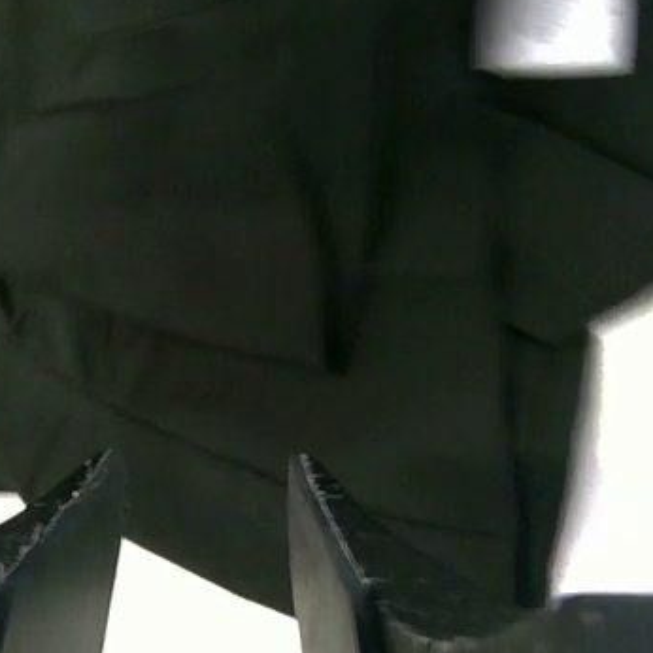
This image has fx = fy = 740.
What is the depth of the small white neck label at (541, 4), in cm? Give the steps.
Physical span ≈ 4.1 cm
Endpoints: (480, 4), (636, 4)
Span in pixels = 636 − 480 = 156 px
Depth = focal length × physical span ÷ span in pixels = 740 × 4.1 ÷ 156 = 19.4 cm
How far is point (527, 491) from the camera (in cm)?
21.1
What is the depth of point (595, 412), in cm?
20.4
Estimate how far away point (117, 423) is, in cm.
29.2
